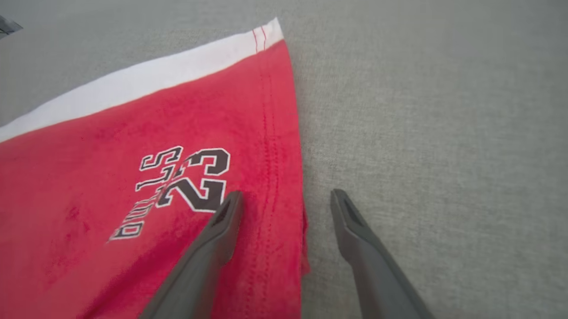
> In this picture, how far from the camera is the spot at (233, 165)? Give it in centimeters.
It's roughly 11.4 centimeters from the lens.
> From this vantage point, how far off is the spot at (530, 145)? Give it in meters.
The depth is 0.092 meters.
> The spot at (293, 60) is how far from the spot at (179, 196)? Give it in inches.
My estimate is 4.3 inches.
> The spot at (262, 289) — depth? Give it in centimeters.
9.0 centimeters.
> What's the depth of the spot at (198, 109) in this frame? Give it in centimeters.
The spot at (198, 109) sits about 13.4 centimeters away.
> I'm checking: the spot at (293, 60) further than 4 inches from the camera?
Yep
